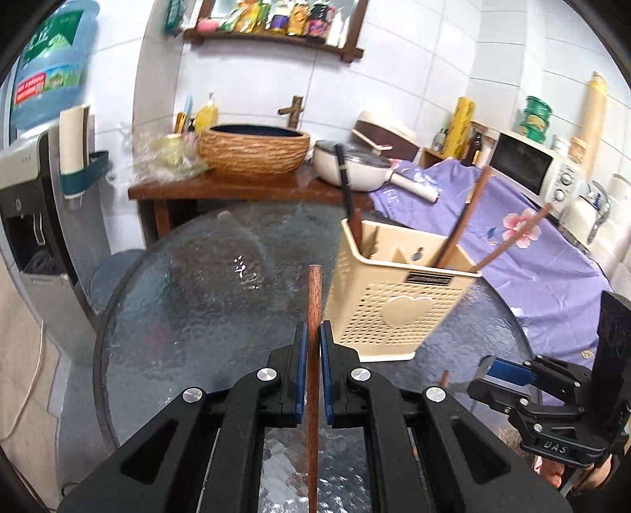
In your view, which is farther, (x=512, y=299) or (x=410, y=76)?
(x=410, y=76)

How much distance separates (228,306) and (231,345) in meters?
0.063

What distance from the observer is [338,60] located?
0.779 meters

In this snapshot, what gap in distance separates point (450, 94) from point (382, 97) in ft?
1.459

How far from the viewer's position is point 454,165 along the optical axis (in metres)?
0.921

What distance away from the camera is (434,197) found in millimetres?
705

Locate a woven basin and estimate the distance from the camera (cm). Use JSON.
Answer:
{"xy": [254, 152], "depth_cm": 61.3}

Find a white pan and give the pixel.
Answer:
[351, 170]

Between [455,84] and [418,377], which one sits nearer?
[418,377]

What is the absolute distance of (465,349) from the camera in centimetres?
32.0

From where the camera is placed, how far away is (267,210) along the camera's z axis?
55.8cm

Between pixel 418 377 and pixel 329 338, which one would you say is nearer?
pixel 329 338

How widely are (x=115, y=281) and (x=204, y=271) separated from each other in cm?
51.2

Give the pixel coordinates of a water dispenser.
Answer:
(36, 197)

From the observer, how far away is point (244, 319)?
11.82 inches

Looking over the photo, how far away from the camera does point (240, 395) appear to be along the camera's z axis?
0.217 ft

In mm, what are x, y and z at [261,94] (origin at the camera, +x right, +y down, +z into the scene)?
(-228, -730, 825)

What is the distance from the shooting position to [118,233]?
25.87 inches

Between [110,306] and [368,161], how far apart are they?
2.464ft

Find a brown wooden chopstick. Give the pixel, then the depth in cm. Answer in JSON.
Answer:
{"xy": [314, 300], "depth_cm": 12.6}

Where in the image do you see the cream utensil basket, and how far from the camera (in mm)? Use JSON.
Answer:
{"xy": [398, 308], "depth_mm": 217}

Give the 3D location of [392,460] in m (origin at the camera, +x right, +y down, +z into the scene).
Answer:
(0.018, 0.046, 0.041)
